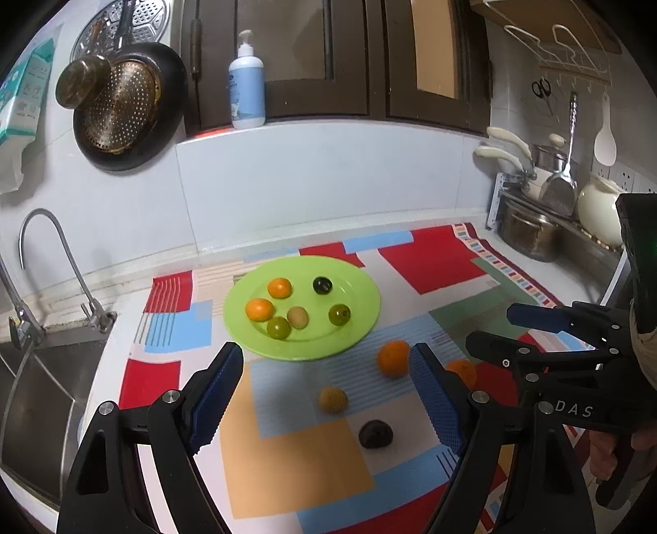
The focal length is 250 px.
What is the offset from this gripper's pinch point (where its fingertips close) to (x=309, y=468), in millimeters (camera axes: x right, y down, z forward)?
(-14, 133, 48)

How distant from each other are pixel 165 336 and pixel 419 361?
1.133ft

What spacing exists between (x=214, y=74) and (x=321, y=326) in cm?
47.4

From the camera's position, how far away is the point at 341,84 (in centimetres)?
39.0

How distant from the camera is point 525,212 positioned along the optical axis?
0.432 metres

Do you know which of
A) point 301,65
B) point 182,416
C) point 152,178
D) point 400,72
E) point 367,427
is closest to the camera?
point 182,416

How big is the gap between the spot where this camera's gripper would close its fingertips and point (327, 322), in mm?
198

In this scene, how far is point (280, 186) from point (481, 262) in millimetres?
424

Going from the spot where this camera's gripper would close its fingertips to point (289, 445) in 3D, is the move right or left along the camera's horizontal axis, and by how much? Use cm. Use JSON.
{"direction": "left", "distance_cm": 3.3}

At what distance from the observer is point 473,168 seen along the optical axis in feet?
1.649

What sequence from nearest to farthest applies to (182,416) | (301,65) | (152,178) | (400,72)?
(182,416), (152,178), (301,65), (400,72)

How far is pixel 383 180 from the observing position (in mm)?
464

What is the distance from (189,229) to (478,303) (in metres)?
0.508

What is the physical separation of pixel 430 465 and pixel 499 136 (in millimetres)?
614

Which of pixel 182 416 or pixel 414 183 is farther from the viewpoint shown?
pixel 414 183

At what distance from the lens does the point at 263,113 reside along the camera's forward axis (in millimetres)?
349

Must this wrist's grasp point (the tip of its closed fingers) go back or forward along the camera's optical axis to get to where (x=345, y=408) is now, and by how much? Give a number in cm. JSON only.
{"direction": "forward", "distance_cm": 9.3}

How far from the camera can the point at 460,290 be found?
37.9 centimetres

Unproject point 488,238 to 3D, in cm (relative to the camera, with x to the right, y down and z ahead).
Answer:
(41.5, -10.2, 54.4)

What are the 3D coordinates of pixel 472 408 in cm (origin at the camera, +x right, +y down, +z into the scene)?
(4.9, 4.3, 6.5)

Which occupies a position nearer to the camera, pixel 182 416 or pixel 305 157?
pixel 182 416

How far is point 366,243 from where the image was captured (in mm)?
492

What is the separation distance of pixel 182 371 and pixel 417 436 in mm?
277

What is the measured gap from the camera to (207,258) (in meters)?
0.426

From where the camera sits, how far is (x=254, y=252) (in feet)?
1.474

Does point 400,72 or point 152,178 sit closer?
point 152,178

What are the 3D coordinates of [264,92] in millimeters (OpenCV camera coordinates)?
(-103, -314, 332)
